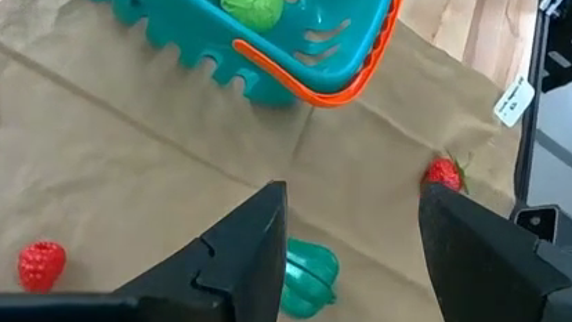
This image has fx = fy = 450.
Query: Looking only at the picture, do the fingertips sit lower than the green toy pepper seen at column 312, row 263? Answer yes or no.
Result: No.
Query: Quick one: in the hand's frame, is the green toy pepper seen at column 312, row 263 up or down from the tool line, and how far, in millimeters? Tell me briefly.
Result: The gripper should go 128 mm down.
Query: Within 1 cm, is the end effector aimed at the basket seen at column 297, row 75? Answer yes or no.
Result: no
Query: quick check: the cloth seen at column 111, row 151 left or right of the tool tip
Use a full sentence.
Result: From the hand's current position, the cloth seen at column 111, row 151 is to the left.
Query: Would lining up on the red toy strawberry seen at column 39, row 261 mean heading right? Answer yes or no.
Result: no
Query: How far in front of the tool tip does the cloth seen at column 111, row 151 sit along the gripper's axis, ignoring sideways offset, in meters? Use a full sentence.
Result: Depth-wise, along the approach, the cloth seen at column 111, row 151 lies in front of the fingers by 0.169 m.
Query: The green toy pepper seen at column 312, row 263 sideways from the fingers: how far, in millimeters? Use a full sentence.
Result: The lateral shift required before the jaws line up with the green toy pepper seen at column 312, row 263 is 16 mm left.
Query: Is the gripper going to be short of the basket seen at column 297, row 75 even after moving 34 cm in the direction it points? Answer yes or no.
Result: no
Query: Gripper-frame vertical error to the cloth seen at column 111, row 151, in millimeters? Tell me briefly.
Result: You'd move 58 mm down.
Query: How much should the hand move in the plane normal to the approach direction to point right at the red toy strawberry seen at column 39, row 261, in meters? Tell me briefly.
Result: Move the gripper 0.162 m left and 0.095 m down.
